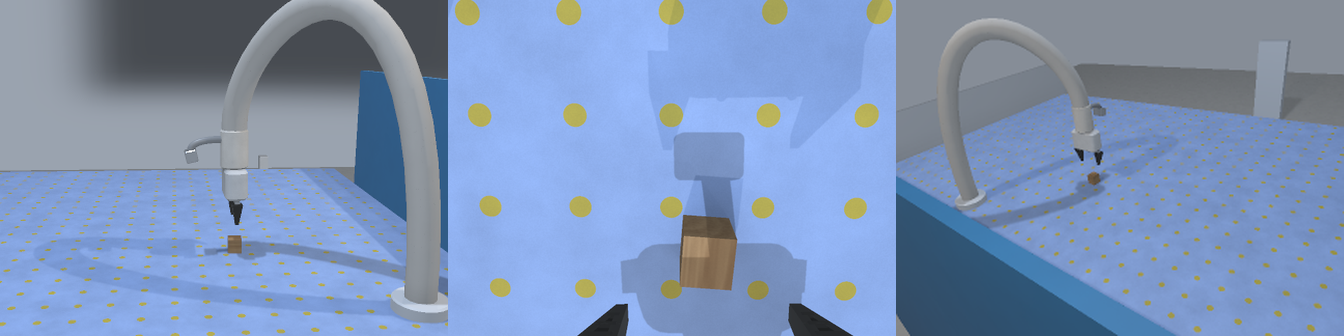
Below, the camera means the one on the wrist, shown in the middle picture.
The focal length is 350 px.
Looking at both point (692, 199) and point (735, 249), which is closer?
point (735, 249)

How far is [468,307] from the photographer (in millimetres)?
213

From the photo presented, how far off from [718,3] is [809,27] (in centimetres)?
4.7

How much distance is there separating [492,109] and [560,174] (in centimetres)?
4.9

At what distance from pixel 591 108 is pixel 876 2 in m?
0.151

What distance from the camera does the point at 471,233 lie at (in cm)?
20.2

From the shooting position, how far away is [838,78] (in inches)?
7.06

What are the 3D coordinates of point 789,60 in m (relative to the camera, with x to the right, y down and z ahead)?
(0.060, -0.054, 0.178)

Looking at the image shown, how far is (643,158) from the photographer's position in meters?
0.190

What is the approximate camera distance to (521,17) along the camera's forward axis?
176 millimetres

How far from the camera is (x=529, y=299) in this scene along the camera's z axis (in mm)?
211

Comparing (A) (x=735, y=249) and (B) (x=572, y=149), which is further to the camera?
(B) (x=572, y=149)

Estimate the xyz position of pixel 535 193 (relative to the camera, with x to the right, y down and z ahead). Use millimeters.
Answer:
(-76, 15, 196)

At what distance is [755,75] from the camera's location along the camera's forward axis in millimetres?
180

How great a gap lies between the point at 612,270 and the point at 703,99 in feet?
0.364

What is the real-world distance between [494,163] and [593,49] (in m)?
0.083

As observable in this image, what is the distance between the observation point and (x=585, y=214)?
198 mm

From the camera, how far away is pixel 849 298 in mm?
207

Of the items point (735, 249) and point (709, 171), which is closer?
point (735, 249)

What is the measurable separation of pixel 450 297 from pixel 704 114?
0.186m

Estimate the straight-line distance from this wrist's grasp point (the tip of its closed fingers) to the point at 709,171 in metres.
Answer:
0.079

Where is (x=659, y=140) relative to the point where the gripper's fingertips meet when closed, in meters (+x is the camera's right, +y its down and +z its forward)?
(-0.021, -0.069, 0.055)

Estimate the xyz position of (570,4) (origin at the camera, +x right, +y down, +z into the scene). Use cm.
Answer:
(-5.0, -8.1, 17.4)

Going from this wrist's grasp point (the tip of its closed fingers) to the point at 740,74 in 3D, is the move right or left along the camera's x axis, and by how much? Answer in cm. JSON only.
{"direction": "right", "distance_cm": 2.1}
